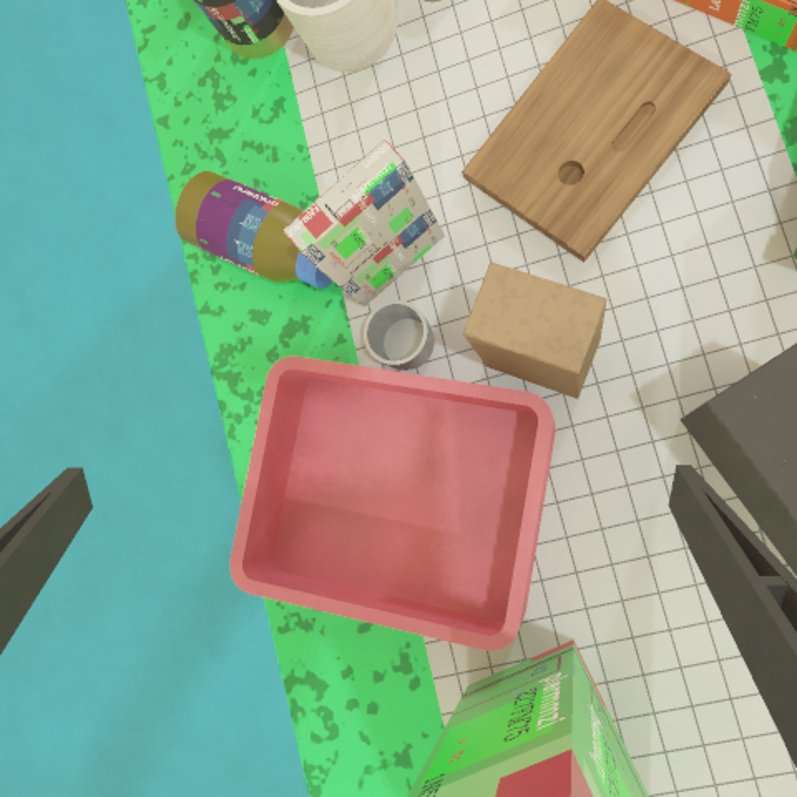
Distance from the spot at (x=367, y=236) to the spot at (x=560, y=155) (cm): 12.4 cm
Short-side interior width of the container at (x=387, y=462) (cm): 11.0 cm
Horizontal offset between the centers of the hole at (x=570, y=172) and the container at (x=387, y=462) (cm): 19.9 cm
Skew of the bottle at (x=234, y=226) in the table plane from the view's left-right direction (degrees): 26 degrees
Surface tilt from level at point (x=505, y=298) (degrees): 0 degrees
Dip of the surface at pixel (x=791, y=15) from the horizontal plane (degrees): 89 degrees
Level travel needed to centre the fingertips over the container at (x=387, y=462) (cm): 5.9 cm
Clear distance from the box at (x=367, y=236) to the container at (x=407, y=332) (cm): 1.6 cm
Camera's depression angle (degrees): 74 degrees
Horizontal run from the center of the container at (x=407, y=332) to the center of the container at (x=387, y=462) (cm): 8.6 cm
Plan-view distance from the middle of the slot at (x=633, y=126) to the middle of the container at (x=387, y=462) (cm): 23.6 cm
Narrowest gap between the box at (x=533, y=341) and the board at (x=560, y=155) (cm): 3.8 cm
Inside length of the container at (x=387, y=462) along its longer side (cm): 13.7 cm
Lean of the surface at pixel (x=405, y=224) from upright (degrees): 0 degrees
